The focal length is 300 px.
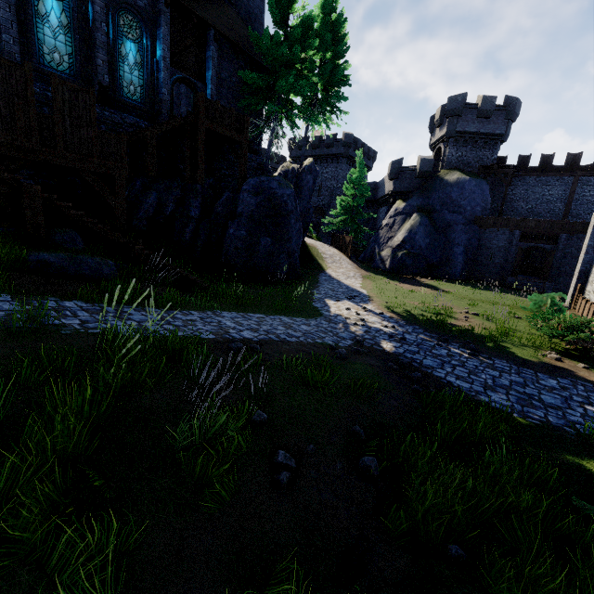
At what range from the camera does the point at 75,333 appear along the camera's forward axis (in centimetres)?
517

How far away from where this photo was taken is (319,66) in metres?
22.5

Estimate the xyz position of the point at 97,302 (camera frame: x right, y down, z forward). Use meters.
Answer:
(-4.68, 0.12, 6.99)

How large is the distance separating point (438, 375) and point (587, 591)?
4.95 metres

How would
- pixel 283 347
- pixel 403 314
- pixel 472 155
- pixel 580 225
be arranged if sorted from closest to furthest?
pixel 283 347 < pixel 403 314 < pixel 580 225 < pixel 472 155

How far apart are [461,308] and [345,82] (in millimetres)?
18259

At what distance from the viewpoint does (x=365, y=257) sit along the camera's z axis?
115ft

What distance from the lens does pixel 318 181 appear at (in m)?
48.2

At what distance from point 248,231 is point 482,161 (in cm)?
2750

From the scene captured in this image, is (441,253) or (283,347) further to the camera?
(441,253)

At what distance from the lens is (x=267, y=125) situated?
18.8m

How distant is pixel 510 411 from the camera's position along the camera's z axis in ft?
21.4

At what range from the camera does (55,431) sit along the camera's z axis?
10.3ft

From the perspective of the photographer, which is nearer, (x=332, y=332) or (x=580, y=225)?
(x=332, y=332)

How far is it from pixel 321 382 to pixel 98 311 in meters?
5.21

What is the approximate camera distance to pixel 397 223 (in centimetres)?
3061

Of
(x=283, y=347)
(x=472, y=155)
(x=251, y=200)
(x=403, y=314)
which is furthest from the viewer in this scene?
(x=472, y=155)

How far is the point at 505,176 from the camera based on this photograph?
102 feet

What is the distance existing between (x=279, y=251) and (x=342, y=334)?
978cm

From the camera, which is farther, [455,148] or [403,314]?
[455,148]

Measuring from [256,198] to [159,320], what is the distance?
11.8 m

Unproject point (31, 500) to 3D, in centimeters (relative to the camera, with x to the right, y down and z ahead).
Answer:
(-245, 187, 273)

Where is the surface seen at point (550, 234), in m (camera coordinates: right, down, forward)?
(21.01, -5.18, 24.58)
